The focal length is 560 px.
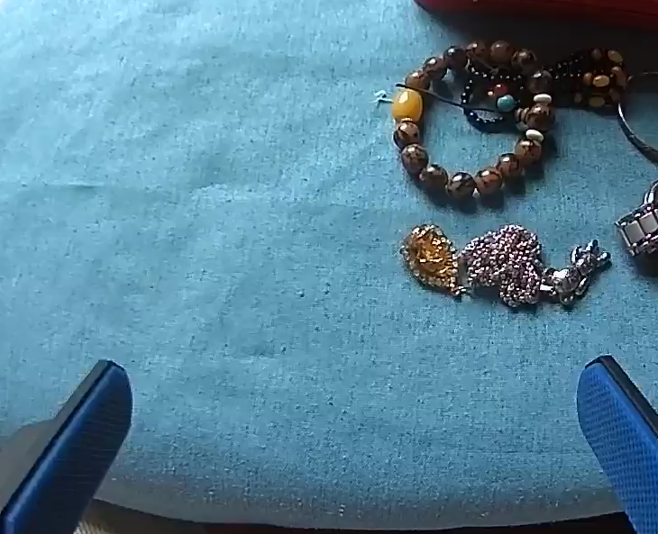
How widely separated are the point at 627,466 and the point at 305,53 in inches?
8.82

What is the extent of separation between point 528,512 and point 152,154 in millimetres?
219

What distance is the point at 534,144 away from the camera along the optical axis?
21.2cm

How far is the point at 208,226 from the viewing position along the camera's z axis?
228 mm

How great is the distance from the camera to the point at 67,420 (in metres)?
0.088

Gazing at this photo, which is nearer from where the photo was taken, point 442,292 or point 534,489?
point 534,489

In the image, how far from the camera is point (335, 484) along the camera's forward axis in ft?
0.633

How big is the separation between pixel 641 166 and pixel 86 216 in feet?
0.823

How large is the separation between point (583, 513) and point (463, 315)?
0.095 meters

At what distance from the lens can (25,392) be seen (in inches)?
8.39

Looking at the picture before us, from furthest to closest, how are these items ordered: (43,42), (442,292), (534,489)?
(43,42) → (442,292) → (534,489)

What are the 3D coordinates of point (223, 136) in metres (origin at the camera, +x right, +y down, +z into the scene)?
(-0.048, -0.058, 0.241)

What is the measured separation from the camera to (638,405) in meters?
0.088

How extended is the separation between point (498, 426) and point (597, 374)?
9.6 centimetres

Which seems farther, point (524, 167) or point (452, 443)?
point (524, 167)

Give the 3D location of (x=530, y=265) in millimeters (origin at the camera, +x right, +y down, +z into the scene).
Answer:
(78, 0, 204)

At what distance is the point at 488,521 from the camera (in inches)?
7.46

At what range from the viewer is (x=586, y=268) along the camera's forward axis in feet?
0.662

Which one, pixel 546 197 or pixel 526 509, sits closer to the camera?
pixel 526 509

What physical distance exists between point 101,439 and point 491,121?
0.200 metres

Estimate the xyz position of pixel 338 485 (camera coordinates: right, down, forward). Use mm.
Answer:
(3, 81, 193)

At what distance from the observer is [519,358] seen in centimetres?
19.9

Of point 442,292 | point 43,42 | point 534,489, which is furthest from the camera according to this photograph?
point 43,42
